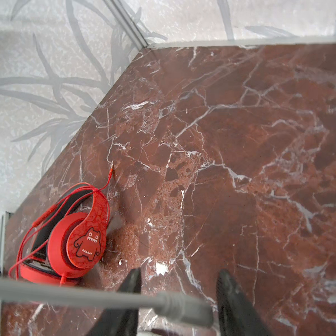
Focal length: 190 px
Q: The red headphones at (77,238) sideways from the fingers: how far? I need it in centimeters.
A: Best guess: 13.5 centimeters left.
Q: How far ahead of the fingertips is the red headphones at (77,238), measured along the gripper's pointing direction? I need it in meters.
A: Estimated 0.135 meters.
